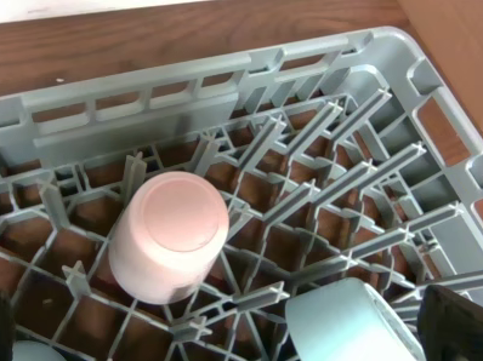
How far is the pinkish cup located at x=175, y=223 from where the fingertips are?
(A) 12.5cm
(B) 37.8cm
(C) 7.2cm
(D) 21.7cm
(A)
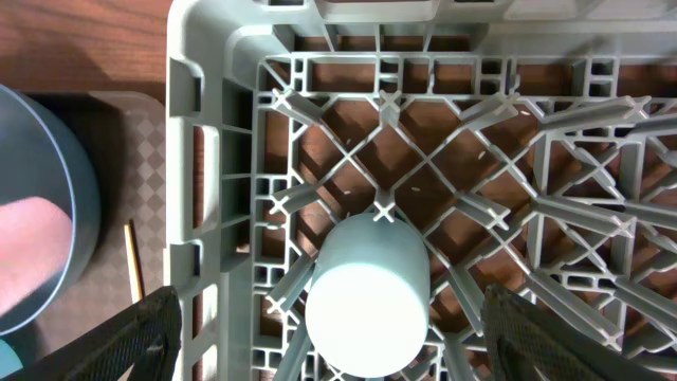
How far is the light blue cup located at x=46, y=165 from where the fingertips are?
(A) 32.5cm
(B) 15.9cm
(A)
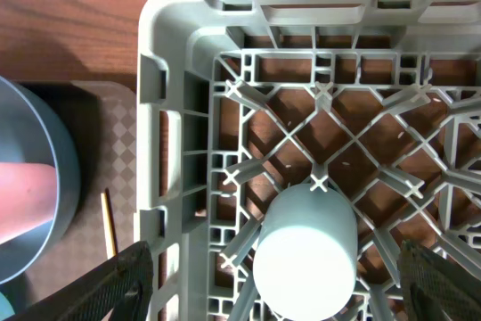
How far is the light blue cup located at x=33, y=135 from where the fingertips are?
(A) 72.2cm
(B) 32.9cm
(B)
